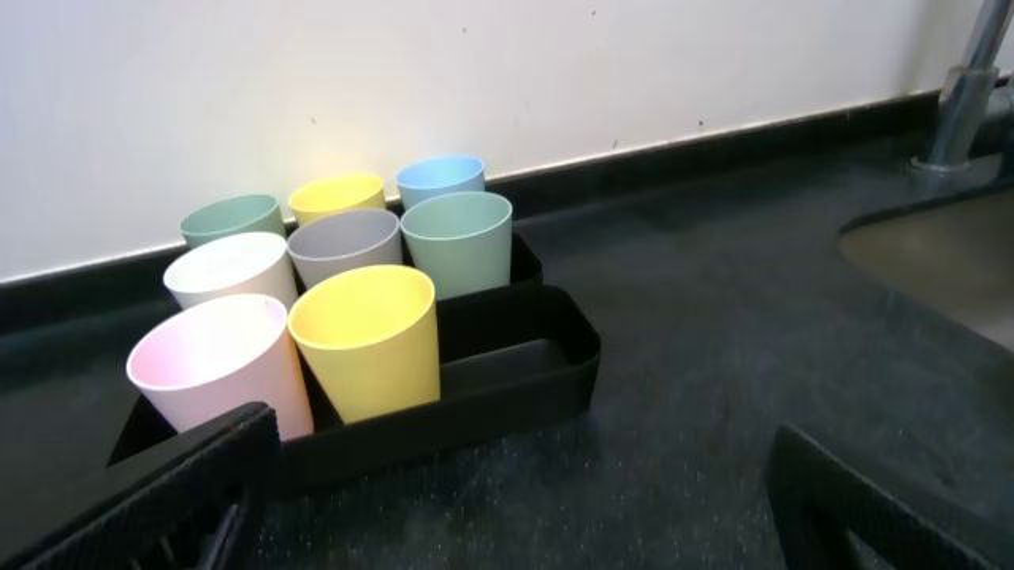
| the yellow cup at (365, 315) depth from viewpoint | 0.29 m. |
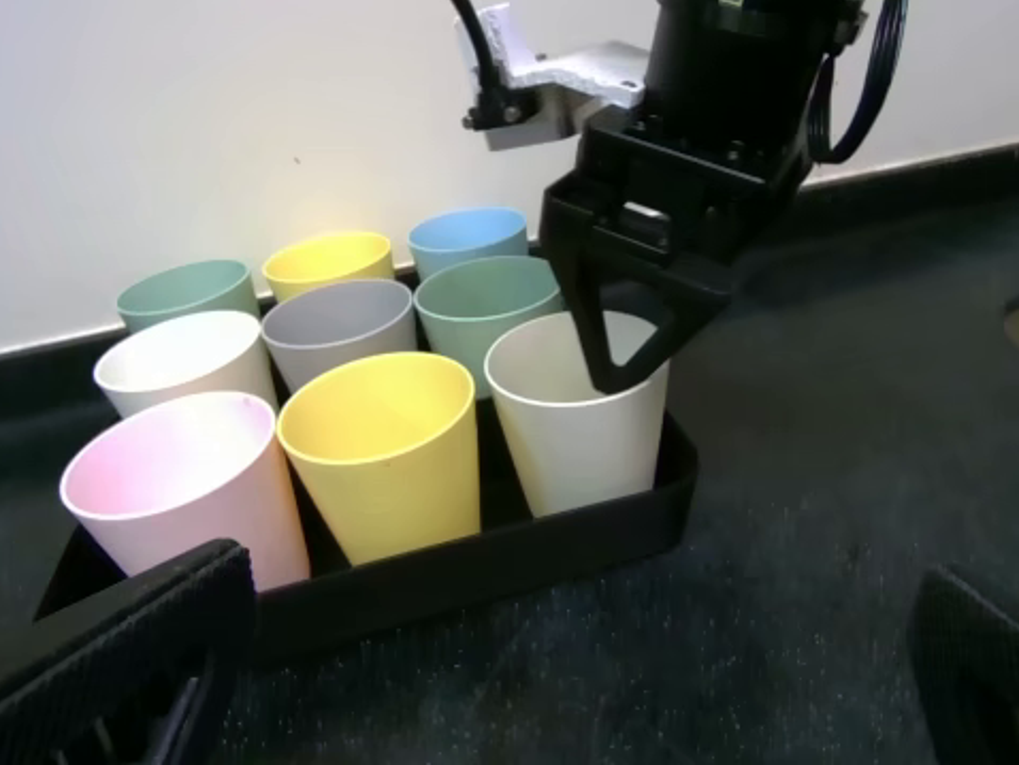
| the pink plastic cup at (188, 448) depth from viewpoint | 0.28 m. |
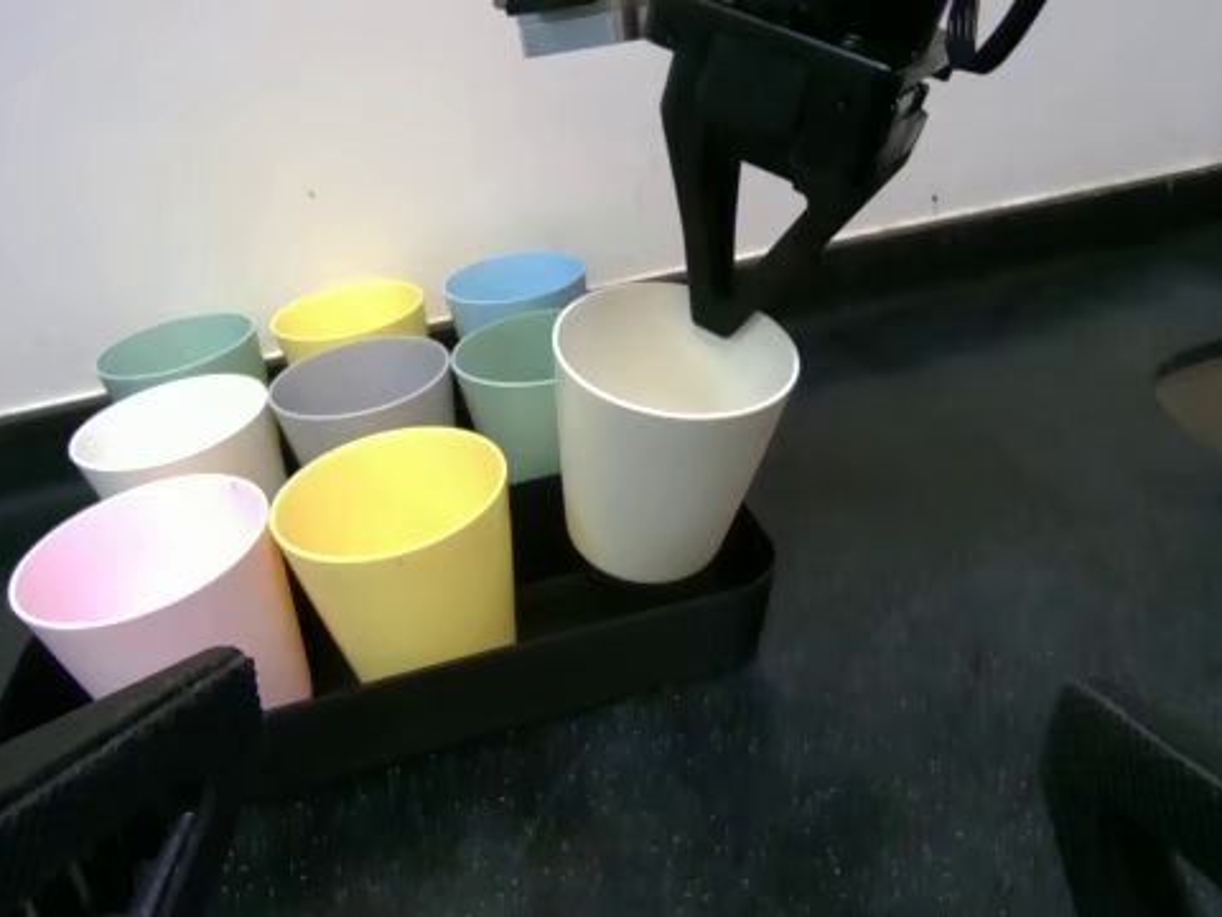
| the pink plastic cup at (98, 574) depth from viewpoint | 0.27 m. |
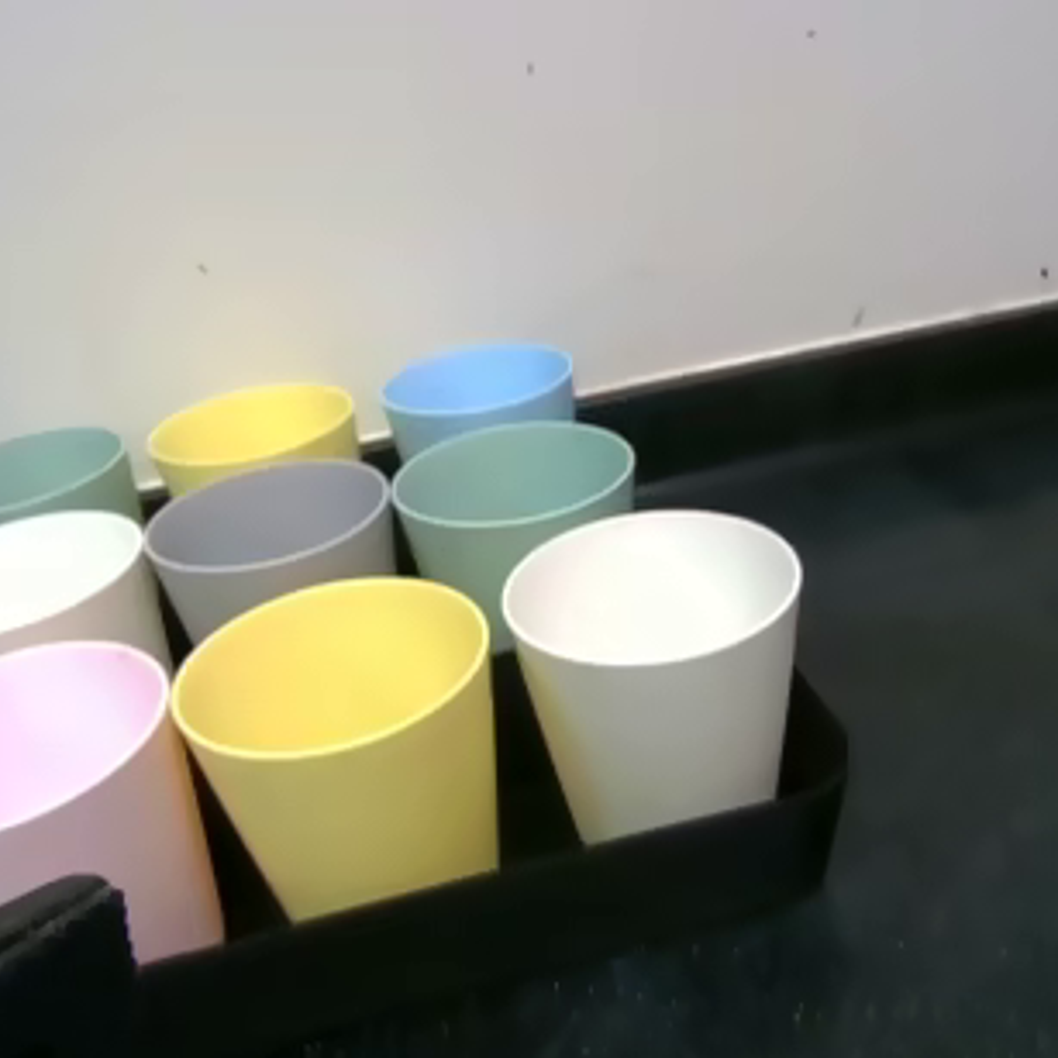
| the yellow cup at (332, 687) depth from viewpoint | 0.29 m. |
